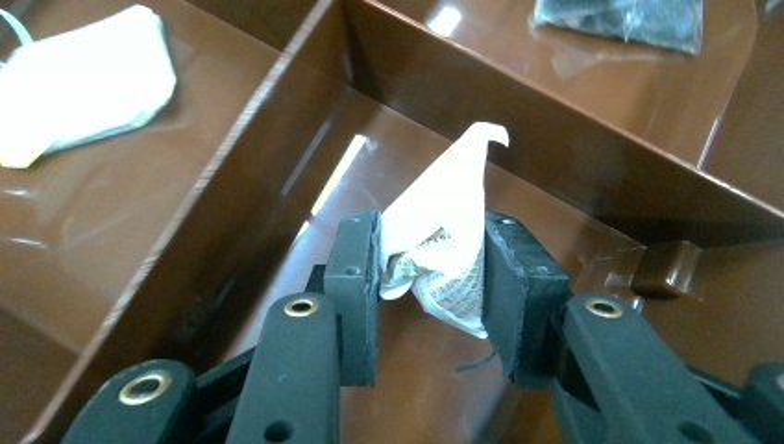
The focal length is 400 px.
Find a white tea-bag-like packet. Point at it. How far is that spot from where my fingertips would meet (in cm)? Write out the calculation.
Where the fingertips would meet: pixel (426, 248), depth ≈ 11.4 cm
White tea-bag-like packet: pixel (442, 241), depth ≈ 9.2 cm
Forward = object depth - fingertip depth = 9.2 - 11.4 = -2.2 cm
Right of the fingertips ≈ 0.2 cm
Down from the fingertips ≈ -0.3 cm
Distance = √(forward² + right² + down²) = √((-2.2)² + 0.2² + (-0.3)²) = 2.2 cm
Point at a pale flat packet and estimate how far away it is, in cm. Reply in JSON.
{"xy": [84, 78], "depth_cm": 13.5}
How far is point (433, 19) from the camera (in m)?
0.15
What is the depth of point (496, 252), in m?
0.09
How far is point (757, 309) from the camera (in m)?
0.10
